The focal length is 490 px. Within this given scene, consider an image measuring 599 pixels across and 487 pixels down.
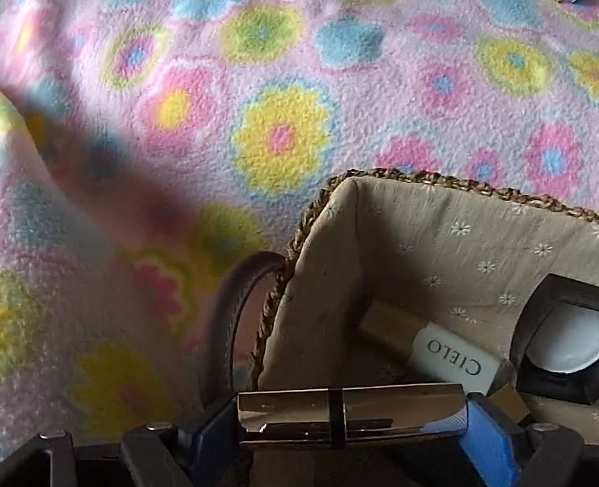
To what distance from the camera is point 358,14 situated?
0.292 meters

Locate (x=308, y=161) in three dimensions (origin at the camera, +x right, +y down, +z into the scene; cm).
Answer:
(0.4, -4.3, 25.6)

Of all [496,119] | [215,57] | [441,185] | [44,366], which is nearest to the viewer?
[44,366]

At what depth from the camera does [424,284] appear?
0.268 m

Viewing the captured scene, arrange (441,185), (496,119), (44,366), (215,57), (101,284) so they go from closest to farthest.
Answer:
(44,366) → (101,284) → (441,185) → (496,119) → (215,57)

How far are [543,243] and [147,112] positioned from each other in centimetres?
23.1

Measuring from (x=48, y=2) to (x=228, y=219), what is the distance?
0.232 meters

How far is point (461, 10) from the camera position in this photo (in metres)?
0.303

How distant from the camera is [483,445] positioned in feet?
0.372

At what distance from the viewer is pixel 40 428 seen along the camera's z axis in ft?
0.372

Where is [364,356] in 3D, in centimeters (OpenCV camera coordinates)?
(3.6, 6.4, 27.3)

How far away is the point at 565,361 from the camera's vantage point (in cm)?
24.8

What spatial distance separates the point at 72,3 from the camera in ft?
1.026

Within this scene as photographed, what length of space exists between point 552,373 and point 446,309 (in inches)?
2.94

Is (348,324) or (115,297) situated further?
(348,324)

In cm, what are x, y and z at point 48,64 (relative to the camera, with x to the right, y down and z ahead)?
(-17.4, -12.5, 29.1)

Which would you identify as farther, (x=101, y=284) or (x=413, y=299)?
(x=413, y=299)

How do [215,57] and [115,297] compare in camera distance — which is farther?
[215,57]

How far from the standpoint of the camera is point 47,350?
132mm

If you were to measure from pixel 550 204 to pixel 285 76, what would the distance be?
0.515 feet

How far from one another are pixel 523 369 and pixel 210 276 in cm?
18.6

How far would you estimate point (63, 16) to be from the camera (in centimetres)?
30.7

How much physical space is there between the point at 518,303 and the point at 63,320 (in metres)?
0.236
